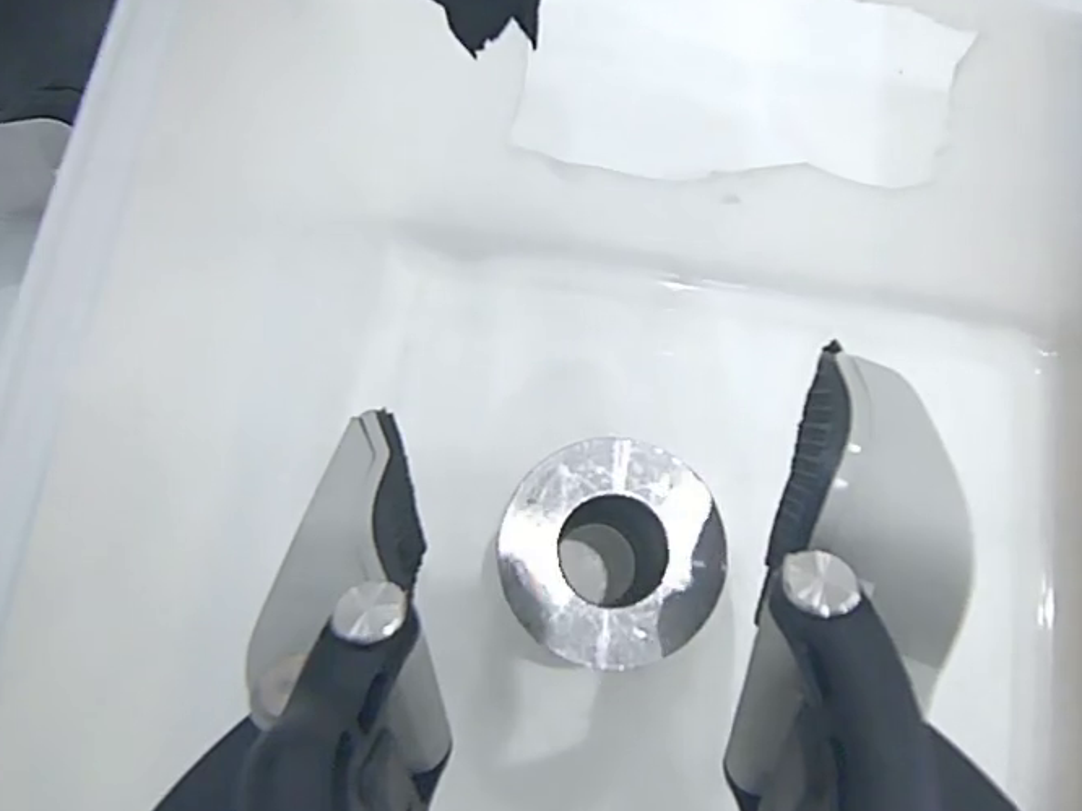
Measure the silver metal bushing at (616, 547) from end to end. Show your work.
Real size ≈ 3.7 cm
Edges: (531, 633), (693, 471)
Apparent size = √((693 − 531)² + (633 − 471)²) = 229 px
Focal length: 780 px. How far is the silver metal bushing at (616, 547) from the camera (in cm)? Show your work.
Distance = focal length × real size / apparent size = 780 × 3.7 / 229 = 12.6 cm
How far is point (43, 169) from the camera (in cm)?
43.4
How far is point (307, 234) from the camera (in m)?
0.175
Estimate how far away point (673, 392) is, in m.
0.189
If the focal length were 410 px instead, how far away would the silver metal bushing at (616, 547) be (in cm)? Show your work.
Distance = focal length × real size / apparent size = 410 × 3.7 / 229 = 6.6 cm
